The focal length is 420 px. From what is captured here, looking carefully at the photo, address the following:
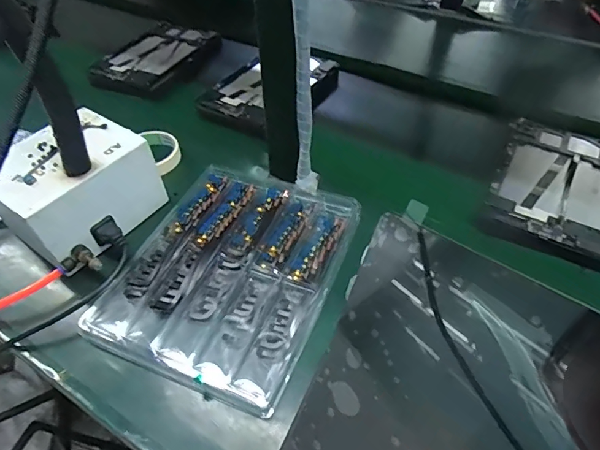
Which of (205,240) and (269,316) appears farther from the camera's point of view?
(205,240)

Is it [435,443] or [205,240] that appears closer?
[435,443]

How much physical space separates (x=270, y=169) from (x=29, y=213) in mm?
296

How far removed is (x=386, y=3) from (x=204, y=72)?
0.83 metres

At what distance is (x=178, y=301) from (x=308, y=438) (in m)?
0.25

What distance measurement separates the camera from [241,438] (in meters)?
0.37

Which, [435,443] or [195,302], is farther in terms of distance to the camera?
[195,302]

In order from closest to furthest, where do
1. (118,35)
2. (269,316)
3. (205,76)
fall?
(269,316) → (205,76) → (118,35)

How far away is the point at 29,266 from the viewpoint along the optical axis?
500mm

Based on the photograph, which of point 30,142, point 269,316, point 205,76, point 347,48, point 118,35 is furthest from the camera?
point 347,48

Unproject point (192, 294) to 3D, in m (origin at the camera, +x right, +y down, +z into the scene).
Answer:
(-0.117, 0.076, 0.454)

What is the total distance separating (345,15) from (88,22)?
2.554ft

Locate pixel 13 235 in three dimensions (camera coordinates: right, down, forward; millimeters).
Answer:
(-389, 15, 563)

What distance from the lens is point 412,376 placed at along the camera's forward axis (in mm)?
200

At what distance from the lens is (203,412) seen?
0.39 metres

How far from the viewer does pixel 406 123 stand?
105.1 cm

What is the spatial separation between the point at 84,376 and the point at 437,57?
99.6cm

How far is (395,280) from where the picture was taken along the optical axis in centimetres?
20.9

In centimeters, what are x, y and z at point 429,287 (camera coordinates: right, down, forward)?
(6.1, 2.9, 19.4)

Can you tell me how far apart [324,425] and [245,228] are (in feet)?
1.03

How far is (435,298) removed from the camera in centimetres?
19.2

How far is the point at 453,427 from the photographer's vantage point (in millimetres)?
188

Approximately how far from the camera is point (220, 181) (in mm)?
568
